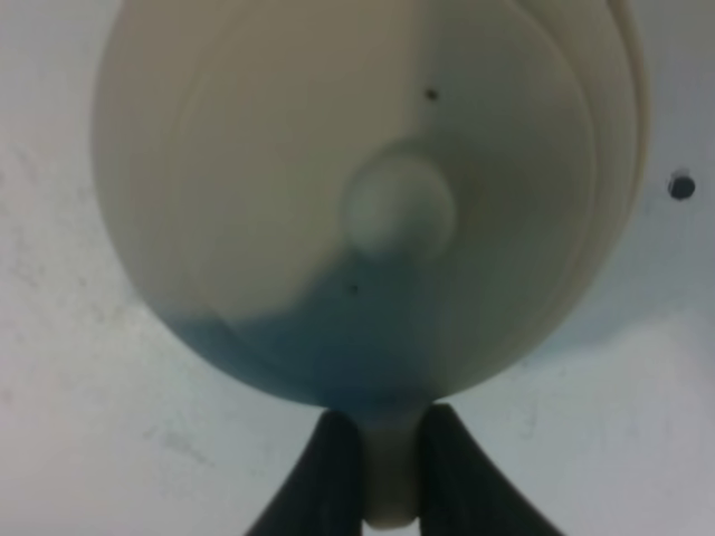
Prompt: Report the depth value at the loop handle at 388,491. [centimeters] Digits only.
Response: 10.7

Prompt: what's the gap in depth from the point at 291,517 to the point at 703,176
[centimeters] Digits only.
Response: 9.0

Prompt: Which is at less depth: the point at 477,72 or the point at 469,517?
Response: point at 469,517

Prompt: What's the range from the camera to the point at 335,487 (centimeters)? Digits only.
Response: 9.0

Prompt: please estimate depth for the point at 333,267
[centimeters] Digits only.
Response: 14.9

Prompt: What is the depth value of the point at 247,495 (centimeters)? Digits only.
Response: 18.9

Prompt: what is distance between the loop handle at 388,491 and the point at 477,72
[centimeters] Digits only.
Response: 8.7

